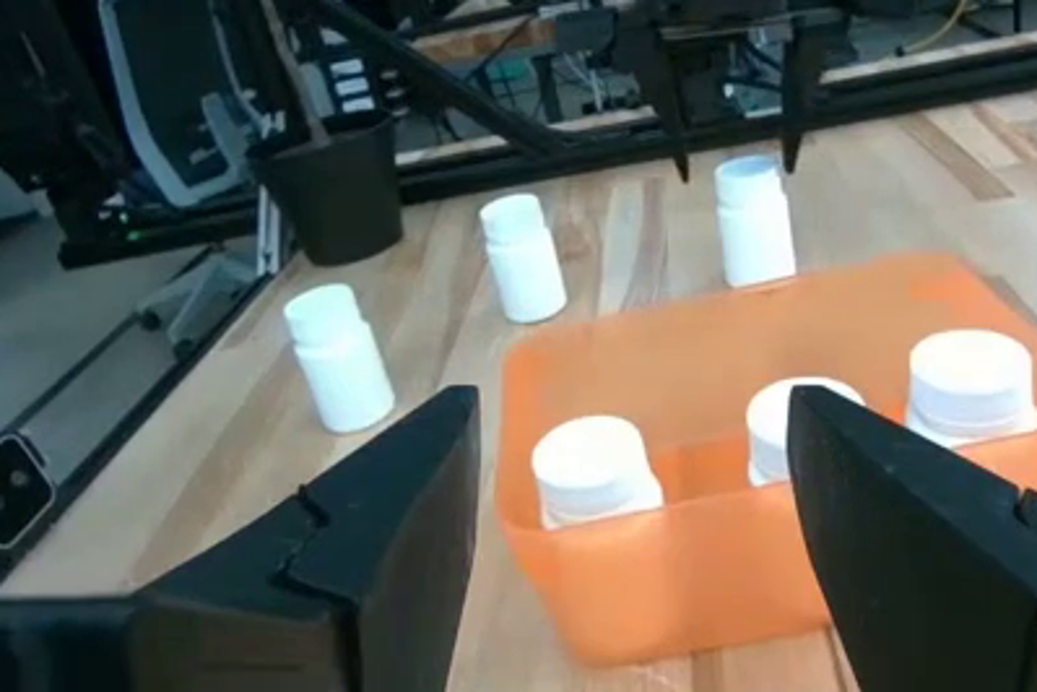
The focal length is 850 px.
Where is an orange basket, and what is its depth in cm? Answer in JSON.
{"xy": [677, 578], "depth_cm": 25.4}
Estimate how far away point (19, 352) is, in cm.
291.5
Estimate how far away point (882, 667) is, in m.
0.083
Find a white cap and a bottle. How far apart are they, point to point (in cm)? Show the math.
White cap: at (973, 365), depth ≈ 26.0 cm
Bottle: at (336, 352), depth ≈ 42.8 cm
Offset across the image ≈ 24.4 cm
Depth offset = 42.8 - 26.0 = 16.8 cm
Straight-line distance = √(offset across the image² + depth offset²) = √(24.4² + 16.8²) = 29.6 cm
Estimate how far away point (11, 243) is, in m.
4.355
